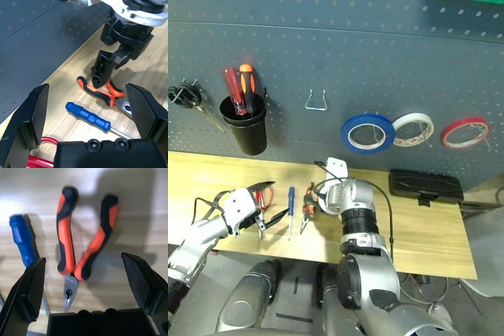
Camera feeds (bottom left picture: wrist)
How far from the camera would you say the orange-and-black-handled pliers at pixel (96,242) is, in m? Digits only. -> 0.138
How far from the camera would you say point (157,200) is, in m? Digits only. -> 0.127
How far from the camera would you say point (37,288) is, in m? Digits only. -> 0.096
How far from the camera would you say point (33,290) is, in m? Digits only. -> 0.089
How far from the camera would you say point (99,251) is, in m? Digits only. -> 0.143
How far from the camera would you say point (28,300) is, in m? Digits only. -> 0.079
